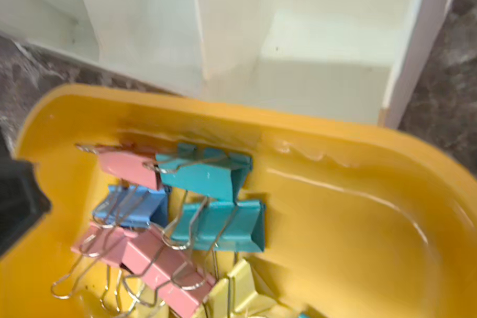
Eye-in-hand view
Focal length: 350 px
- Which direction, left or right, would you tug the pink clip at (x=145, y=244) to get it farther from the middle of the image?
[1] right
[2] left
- [2] left
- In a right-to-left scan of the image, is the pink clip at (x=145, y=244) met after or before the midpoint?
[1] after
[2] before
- [1] after
